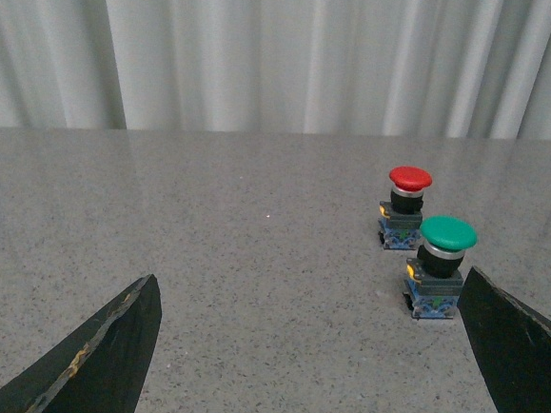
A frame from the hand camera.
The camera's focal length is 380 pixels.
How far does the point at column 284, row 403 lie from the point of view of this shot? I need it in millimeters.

238 mm from the camera.

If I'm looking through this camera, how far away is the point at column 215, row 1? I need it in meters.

It's 0.576 m away.

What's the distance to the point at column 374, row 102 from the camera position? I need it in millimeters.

Depth: 672 mm.

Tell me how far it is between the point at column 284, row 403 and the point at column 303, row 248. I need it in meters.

About 0.165 m.

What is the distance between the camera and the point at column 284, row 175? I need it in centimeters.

It's about 53.1 cm away.

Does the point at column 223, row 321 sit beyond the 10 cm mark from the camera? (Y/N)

Y

